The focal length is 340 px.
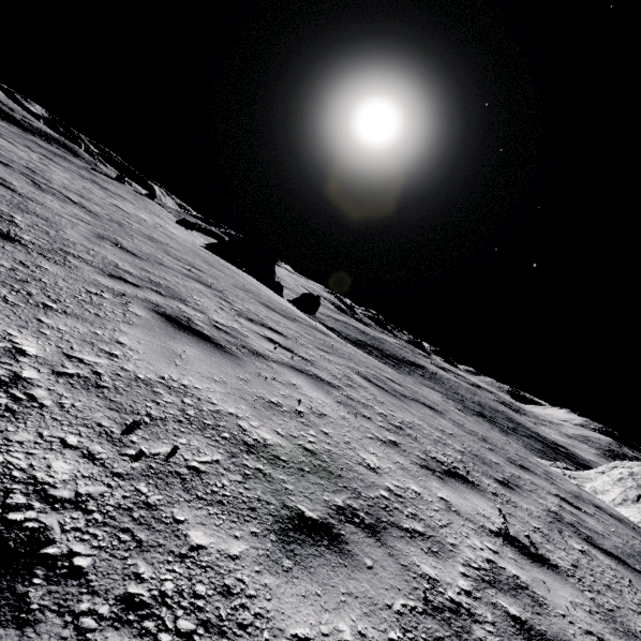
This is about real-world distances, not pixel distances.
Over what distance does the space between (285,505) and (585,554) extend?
12.6ft

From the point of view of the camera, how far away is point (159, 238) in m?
12.4

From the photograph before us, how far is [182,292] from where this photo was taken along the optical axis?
5740 mm

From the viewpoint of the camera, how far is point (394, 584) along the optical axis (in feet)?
5.47

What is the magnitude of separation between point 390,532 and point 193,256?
12.1 metres

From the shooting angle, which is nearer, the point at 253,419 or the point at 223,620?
the point at 223,620

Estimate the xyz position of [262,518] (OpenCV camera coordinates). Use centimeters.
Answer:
(-28, 96, 166)

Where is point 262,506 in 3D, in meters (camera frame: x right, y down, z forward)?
(-0.30, 0.95, 1.74)

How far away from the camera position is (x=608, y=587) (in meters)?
3.02

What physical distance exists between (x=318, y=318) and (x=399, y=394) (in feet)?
192

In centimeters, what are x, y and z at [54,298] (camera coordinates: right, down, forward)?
(-222, -18, 293)

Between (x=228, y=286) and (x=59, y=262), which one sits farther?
(x=228, y=286)

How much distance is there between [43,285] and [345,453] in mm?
3002

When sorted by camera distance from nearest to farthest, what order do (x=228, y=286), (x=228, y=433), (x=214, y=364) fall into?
(x=228, y=433)
(x=214, y=364)
(x=228, y=286)

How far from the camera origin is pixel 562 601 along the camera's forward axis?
7.65 ft

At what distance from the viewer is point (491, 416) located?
57.1 m

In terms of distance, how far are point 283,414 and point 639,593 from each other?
402 centimetres

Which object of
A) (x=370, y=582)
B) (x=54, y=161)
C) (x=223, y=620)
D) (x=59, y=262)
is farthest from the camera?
(x=54, y=161)

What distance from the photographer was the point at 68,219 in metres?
6.80

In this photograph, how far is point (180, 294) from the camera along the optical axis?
5.50 meters

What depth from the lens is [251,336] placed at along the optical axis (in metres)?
5.28

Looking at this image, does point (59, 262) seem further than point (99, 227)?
No

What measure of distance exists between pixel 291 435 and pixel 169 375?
1.03 metres
